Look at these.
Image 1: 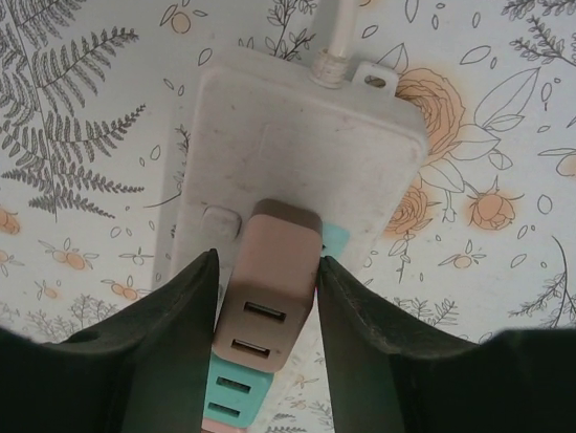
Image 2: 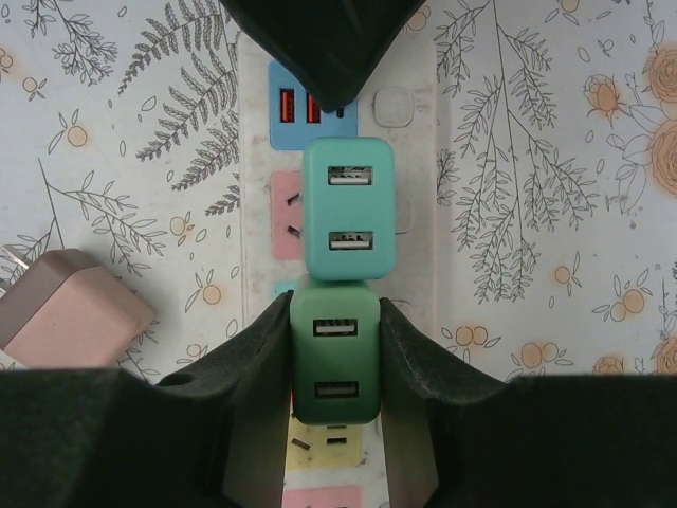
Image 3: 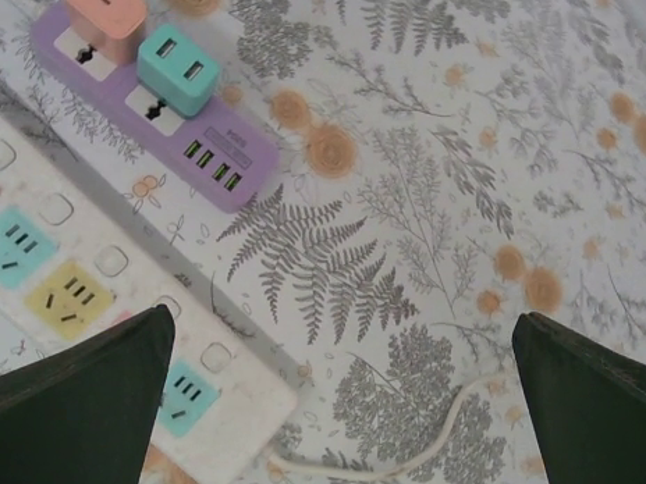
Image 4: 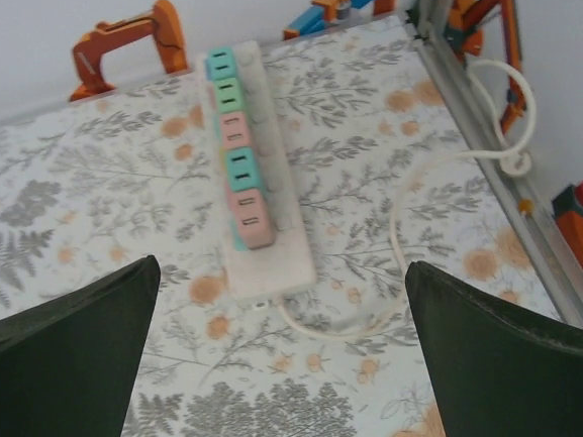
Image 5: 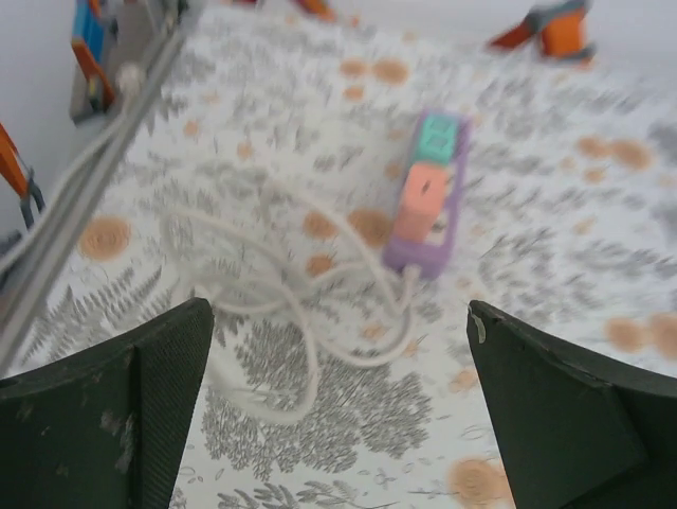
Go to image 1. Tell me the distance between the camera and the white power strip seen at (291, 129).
In camera coordinates, the white power strip seen at (291, 129) has a depth of 0.135 metres.
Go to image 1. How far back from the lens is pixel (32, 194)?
Pixel (32, 194) is at a depth of 0.210 metres.
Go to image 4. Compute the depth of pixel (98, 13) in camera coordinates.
The distance between the lens and pixel (98, 13) is 0.433 metres.
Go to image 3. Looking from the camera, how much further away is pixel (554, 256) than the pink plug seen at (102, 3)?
With the pink plug seen at (102, 3) set to zero depth, pixel (554, 256) sits at 0.169 metres.
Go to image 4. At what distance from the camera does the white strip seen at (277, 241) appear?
Measured from the camera, the white strip seen at (277, 241) is 0.361 metres away.
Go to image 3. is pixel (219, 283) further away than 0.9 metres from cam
no
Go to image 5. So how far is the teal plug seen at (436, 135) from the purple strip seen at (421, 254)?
The purple strip seen at (421, 254) lies at a distance from the teal plug seen at (436, 135) of about 0.090 metres.
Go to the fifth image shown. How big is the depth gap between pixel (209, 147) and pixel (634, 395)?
Measured from the camera, pixel (209, 147) sits behind pixel (634, 395) by 0.322 metres.
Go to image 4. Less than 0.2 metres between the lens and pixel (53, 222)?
no
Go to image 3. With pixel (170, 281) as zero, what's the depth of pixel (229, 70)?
The distance from the camera to pixel (229, 70) minus the distance to pixel (170, 281) comes out to 0.056 metres.
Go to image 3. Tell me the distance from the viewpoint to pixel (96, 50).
The camera's distance to pixel (96, 50) comes out to 0.333 metres.
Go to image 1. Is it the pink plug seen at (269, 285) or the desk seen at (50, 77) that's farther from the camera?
Of the pink plug seen at (269, 285) and the desk seen at (50, 77), the one with the larger depth is the desk.
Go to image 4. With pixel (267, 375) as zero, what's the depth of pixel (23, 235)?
Taking pixel (267, 375) as the reference, pixel (23, 235) is farther away by 0.081 metres.
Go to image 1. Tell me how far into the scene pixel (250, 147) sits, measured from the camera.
The depth at pixel (250, 147) is 0.141 metres.
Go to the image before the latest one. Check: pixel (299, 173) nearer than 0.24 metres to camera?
no
